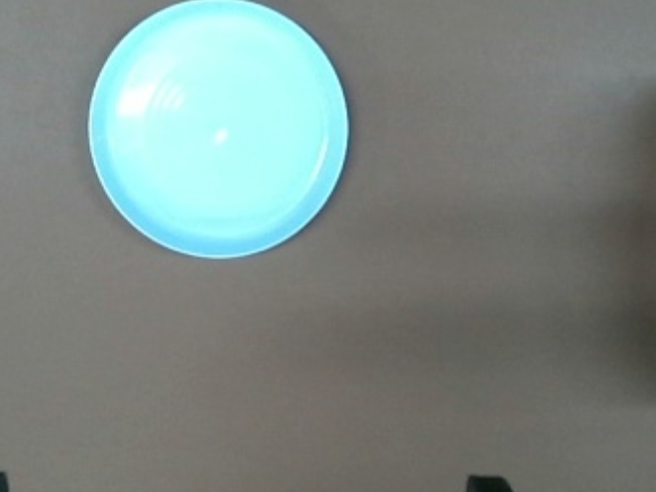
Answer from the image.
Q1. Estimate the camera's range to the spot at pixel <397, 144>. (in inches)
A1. 23

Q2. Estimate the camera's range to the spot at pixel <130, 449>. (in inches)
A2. 23

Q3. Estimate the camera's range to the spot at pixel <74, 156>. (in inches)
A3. 22

